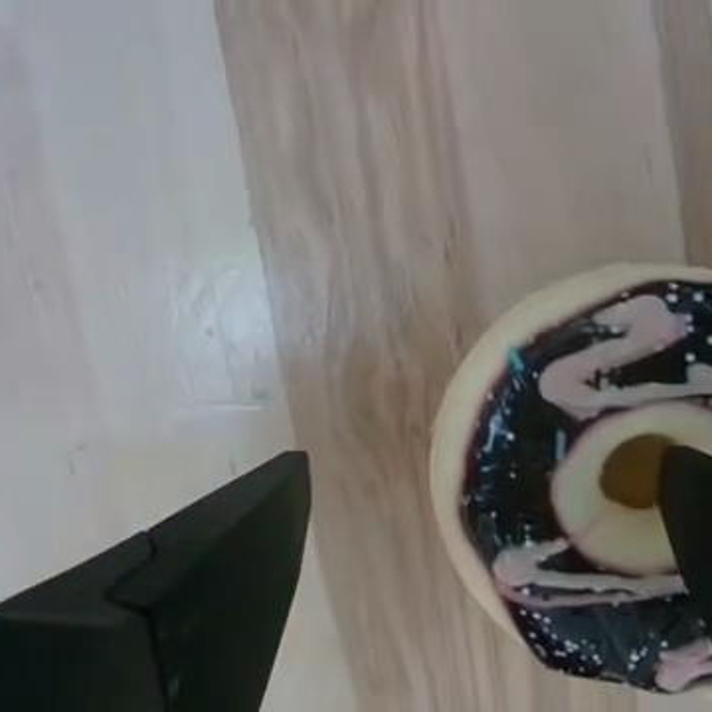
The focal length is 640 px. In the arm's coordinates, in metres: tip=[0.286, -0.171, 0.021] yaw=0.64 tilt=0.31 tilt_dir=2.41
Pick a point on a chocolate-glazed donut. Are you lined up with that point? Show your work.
Chocolate-glazed donut: at (592, 396)
Going straight down, the gripper lands at: (494, 469)
Offset right in the picture ≈ 0.017 m
Offset up in the picture ≈ 0.013 m
Picture right, in the arm's axes = (cos(yaw), sin(yaw)) = (cos(0.64), sin(0.64)) = (0.802, 0.597)
Picture up, in the arm's axes = (-sin(yaw), cos(yaw)) = (-0.597, 0.802)
Move = offset right * picture right + offset up * picture up = 0.017 * (0.802, 0.597) + 0.013 * (-0.597, 0.802) = (0.006, 0.021) m
Target = tip + move = (0.286, -0.171) + (0.006, 0.021) = (0.292, -0.150) m
Distance to move = sqrt(0.006^2 + 0.021^2) = 0.022 m
Lined up (within 0.02 m)? 0.022 >= 0.02, so no
